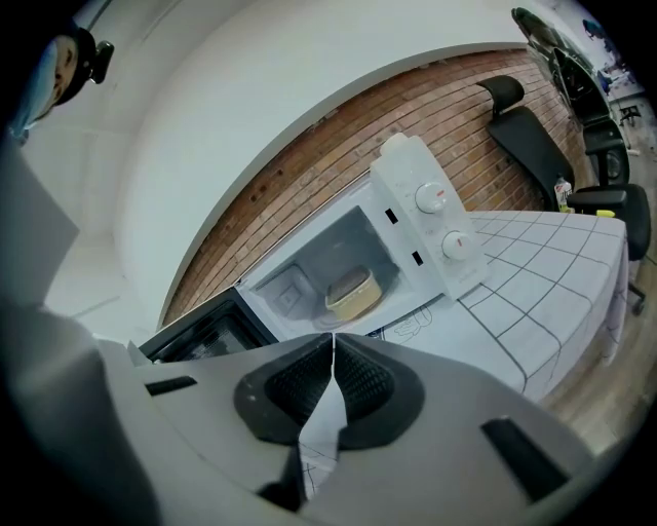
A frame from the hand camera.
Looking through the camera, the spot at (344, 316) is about 29.8 centimetres away.
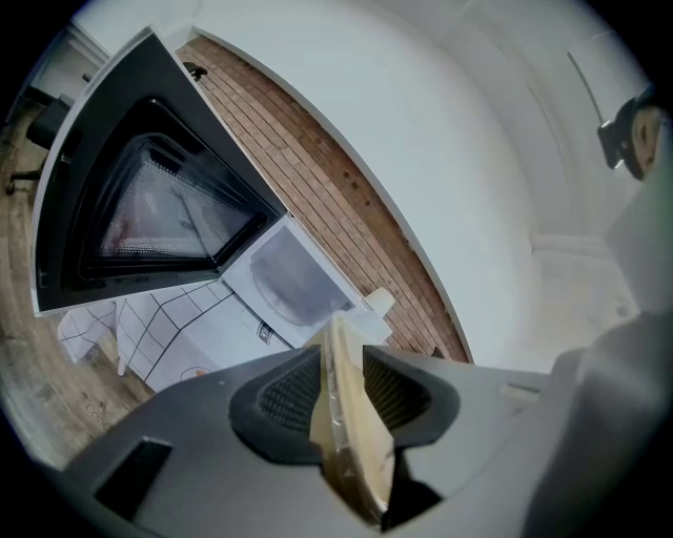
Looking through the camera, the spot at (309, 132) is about 70.8 centimetres away.
